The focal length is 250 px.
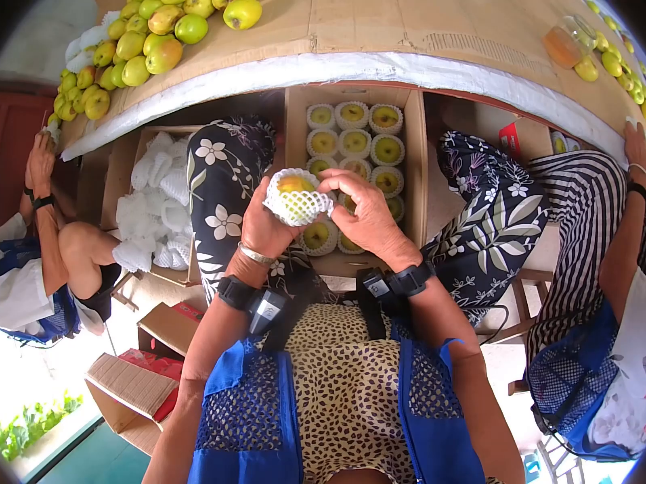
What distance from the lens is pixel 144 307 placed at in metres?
0.885

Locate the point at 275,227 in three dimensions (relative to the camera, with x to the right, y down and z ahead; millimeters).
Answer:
(-65, -20, 334)

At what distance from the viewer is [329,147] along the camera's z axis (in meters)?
0.577

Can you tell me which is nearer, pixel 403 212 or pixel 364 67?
pixel 364 67

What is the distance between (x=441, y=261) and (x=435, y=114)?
445 millimetres

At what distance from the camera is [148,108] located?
313 millimetres

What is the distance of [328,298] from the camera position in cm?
39.6

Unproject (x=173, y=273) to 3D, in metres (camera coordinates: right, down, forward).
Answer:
(-0.397, 0.081, 0.571)

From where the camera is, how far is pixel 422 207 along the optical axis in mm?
432

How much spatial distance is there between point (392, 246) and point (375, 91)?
1.296 feet

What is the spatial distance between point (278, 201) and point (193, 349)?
0.736 feet

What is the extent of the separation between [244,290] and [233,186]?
138 mm

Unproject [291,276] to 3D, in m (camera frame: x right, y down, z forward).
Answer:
(-0.050, 0.056, 0.398)

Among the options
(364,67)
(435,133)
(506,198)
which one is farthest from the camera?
(435,133)

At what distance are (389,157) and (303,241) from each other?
286 mm

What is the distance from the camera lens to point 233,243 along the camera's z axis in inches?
12.76

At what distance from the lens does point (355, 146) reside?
56.0cm

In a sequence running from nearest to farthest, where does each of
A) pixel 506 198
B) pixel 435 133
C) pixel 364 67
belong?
pixel 364 67 < pixel 506 198 < pixel 435 133

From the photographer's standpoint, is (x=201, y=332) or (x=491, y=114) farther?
(x=491, y=114)

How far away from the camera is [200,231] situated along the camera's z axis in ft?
1.036

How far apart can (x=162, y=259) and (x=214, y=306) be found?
399 mm

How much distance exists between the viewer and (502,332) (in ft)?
1.842
